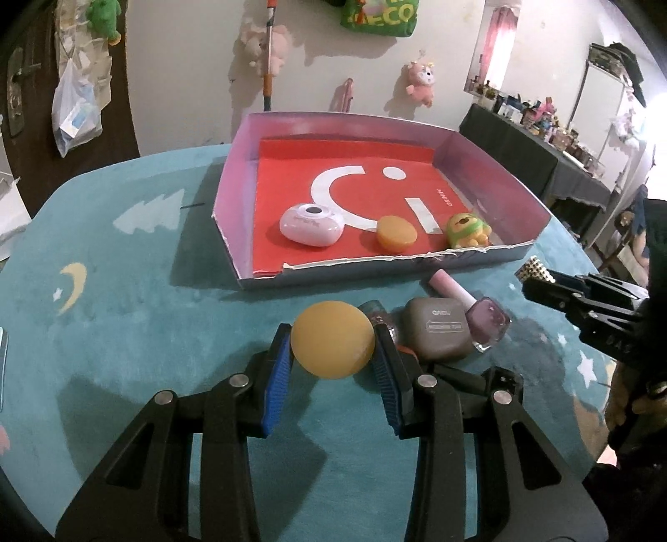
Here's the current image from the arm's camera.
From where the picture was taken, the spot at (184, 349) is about 14 cm away.
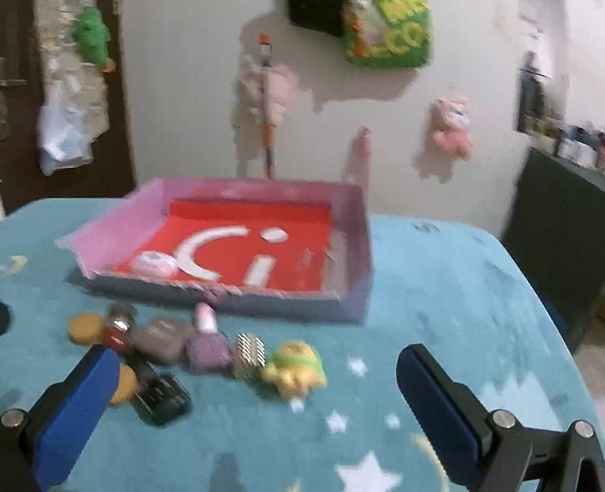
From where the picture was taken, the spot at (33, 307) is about 30 cm away.
